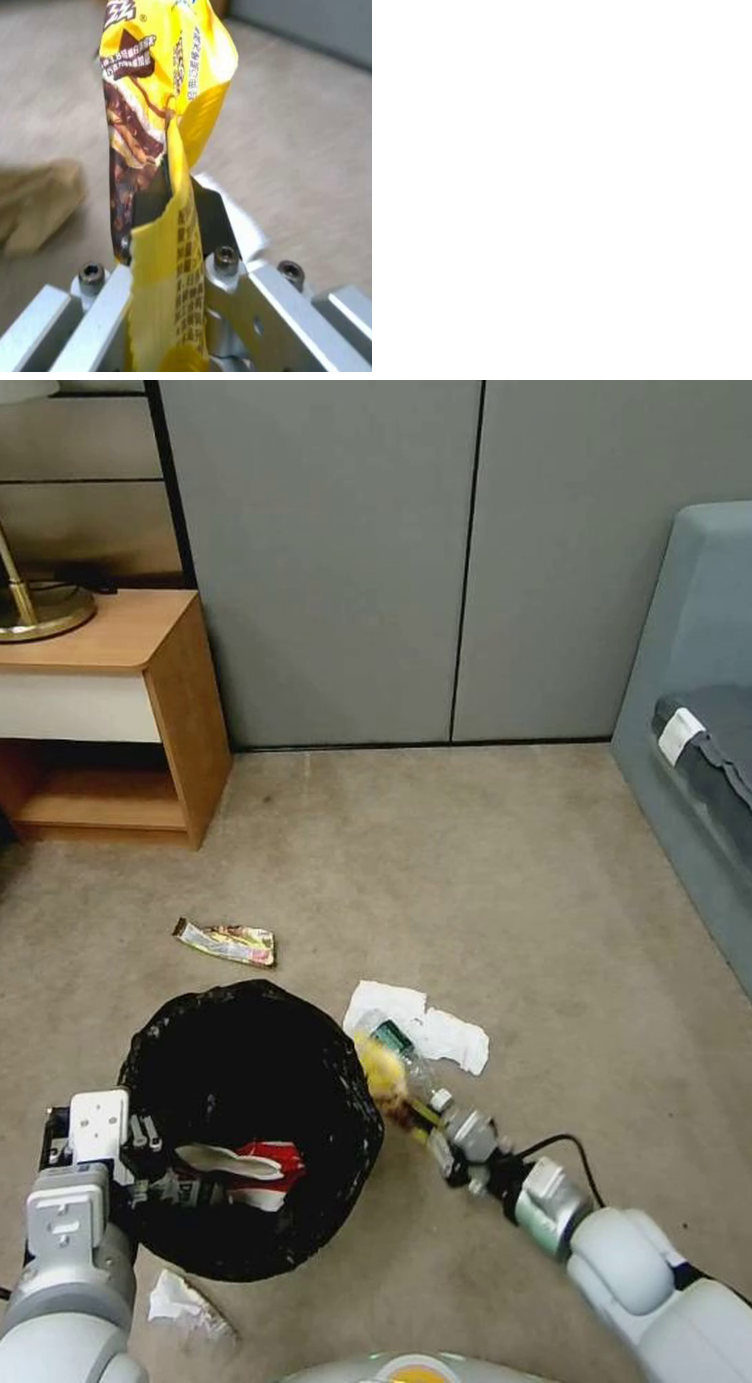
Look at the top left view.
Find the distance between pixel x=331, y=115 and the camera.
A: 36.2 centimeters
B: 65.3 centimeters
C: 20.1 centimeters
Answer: B
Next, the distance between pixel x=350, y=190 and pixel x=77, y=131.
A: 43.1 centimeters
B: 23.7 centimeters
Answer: A
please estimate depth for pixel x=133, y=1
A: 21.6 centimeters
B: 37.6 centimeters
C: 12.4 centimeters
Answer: C
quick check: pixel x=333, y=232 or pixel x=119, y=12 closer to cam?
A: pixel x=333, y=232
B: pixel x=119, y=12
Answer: B
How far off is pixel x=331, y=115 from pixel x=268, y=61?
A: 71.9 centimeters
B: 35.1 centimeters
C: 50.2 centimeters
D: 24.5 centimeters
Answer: D
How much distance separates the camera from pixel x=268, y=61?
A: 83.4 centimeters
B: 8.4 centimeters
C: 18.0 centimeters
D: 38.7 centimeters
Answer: A
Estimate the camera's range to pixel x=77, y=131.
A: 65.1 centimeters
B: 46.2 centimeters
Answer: B
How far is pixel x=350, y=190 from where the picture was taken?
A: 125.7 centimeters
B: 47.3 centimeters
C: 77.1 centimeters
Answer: B
